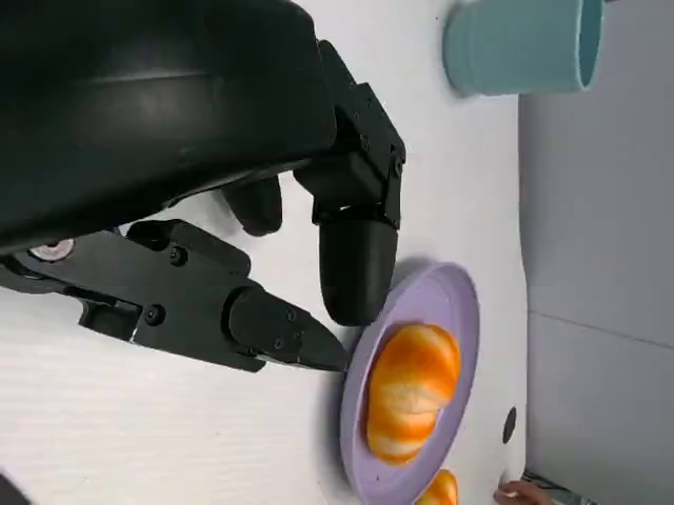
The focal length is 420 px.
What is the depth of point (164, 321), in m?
0.09
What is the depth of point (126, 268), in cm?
8.2
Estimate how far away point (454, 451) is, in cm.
44.8
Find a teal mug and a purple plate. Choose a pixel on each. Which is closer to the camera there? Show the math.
Teal mug: pixel (503, 46), depth ≈ 27.9 cm
Purple plate: pixel (436, 295), depth ≈ 34.9 cm
Depths: 27.9 < 34.9
Answer: teal mug
